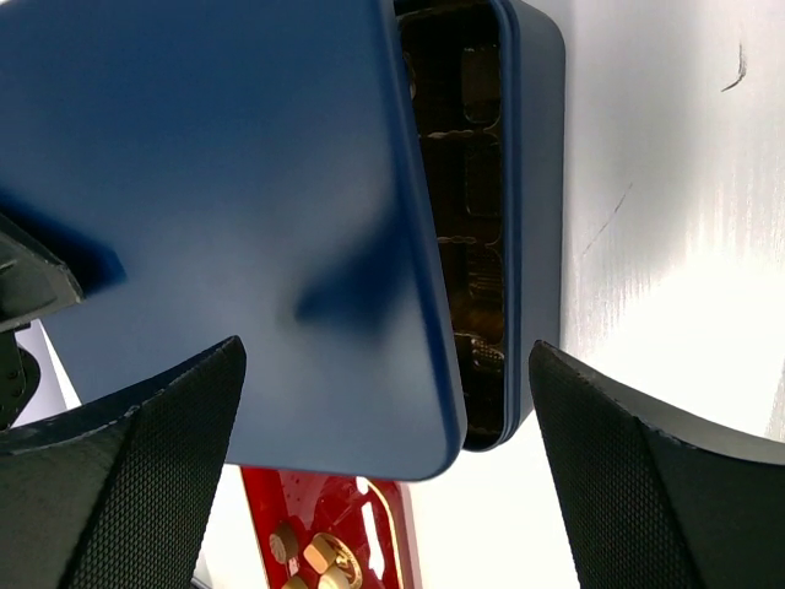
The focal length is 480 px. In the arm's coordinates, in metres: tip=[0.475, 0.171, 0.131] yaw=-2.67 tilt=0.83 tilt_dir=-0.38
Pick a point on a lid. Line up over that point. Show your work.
Lid: at (221, 209)
Where the gripper would land: (385, 352)
Gap right in the image ≈ -0.049 m
Gap up in the image ≈ 0.042 m
Image right, in the arm's axes = (cos(yaw), sin(yaw)) = (cos(-2.67), sin(-2.67)) = (-0.891, -0.454)
Image up, in the arm's axes = (-sin(yaw), cos(yaw)) = (0.454, -0.891)
Move = gap right * image right + gap up * image up = -0.049 * (-0.891, -0.454) + 0.042 * (0.454, -0.891) = (0.063, -0.015) m
Goal = tip + move = (0.475, 0.171) + (0.063, -0.015) = (0.538, 0.156) m
Distance to move = sqrt(0.063^2 + (-0.015)^2) = 0.065 m
Lined up before the move (within 0.02 m)? 0.065 >= 0.02, so no
